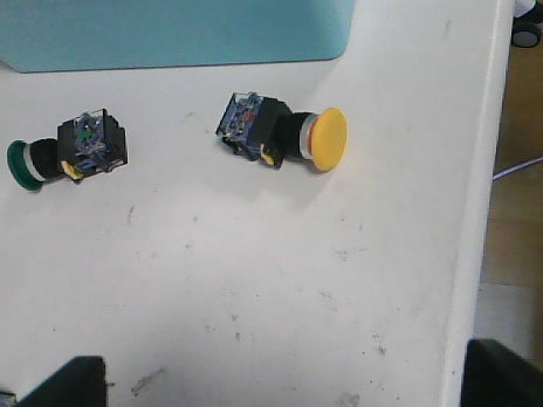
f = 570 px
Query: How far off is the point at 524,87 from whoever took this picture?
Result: 1350 mm
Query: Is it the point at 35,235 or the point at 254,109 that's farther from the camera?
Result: The point at 35,235
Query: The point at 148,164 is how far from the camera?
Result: 417 mm
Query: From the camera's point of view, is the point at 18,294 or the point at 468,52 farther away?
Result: The point at 18,294
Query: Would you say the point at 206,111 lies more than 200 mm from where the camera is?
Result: Yes
